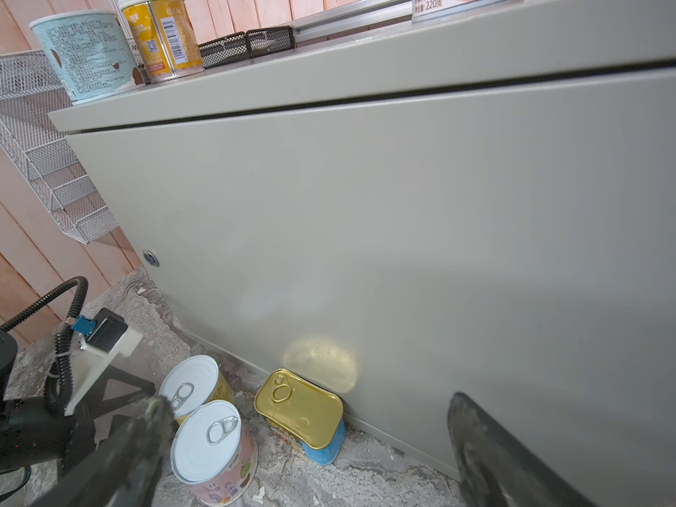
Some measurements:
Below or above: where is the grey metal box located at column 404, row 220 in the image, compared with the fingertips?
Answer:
above
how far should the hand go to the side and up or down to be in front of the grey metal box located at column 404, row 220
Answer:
right by 5.4 cm, then up by 3.1 cm
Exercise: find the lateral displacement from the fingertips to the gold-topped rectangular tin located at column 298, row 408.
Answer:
left by 0.7 cm
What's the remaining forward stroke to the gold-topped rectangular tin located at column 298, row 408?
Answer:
14.4 cm
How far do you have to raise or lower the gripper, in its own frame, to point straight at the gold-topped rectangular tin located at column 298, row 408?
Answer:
down by 20.1 cm
